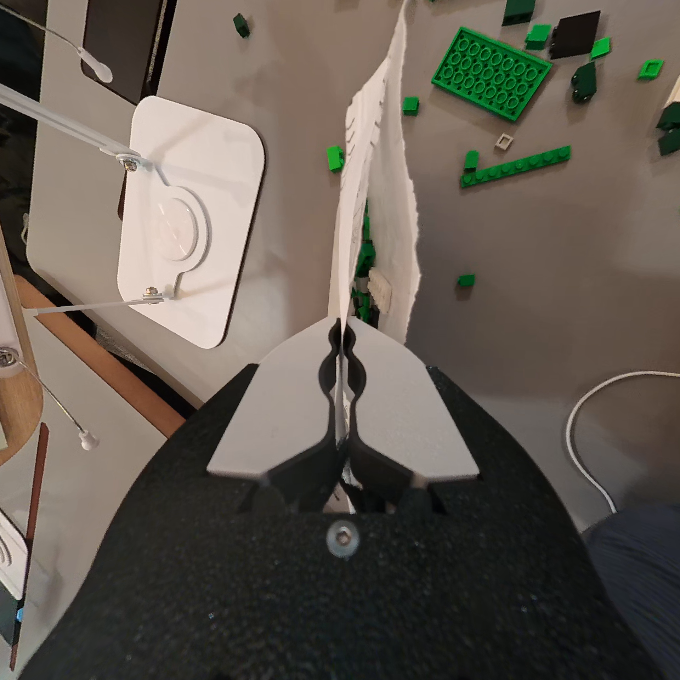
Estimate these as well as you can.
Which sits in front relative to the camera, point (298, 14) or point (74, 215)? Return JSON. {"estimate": "point (298, 14)"}
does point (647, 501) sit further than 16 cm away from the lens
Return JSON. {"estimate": true}
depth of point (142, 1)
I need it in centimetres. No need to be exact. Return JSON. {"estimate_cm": 27}
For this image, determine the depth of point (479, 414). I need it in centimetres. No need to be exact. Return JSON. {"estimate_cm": 8}
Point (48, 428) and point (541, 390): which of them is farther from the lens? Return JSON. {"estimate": "point (48, 428)"}
